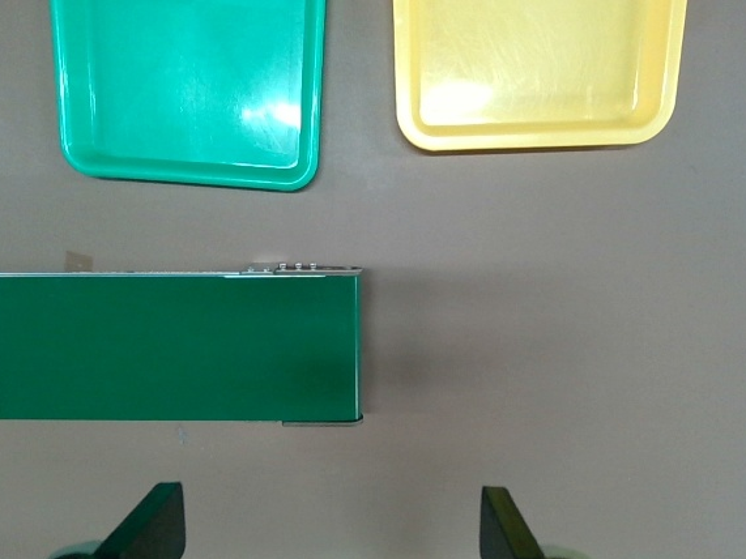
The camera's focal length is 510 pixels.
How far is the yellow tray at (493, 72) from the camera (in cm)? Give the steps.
Real size ≈ 26.6 cm
Edges: (396, 75), (677, 75)
Size in pixels = 677 − 396 = 281 px
Depth = focal length × real size ÷ size in pixels = 510 × 26.6 ÷ 281 = 48.3 cm
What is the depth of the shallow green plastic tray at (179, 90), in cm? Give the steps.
Real size ≈ 25.3 cm
Edges: (58, 95), (319, 95)
Size in pixels = 319 − 58 = 261 px
Depth = focal length × real size ÷ size in pixels = 510 × 25.3 ÷ 261 = 49.4 cm
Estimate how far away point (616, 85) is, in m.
0.50
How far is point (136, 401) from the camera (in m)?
0.51
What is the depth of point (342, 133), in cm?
51.2
